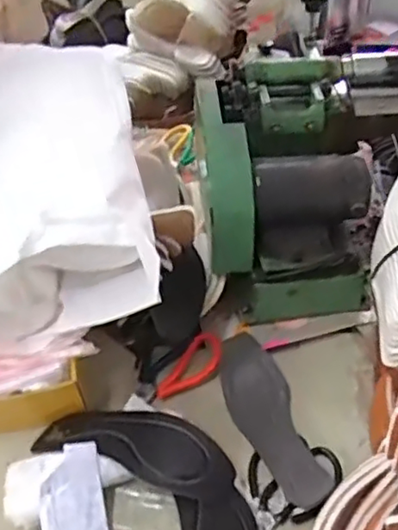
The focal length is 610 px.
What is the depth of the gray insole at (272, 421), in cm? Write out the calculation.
Edges: (229, 338), (312, 507)
True size ≈ 22.7 cm
Apparent size = √((312 − 229)² + (507 − 338)²) = 188 px
Distance = focal length × true size ÷ apparent size = 610 × 22.7 ÷ 188 = 73.7 cm
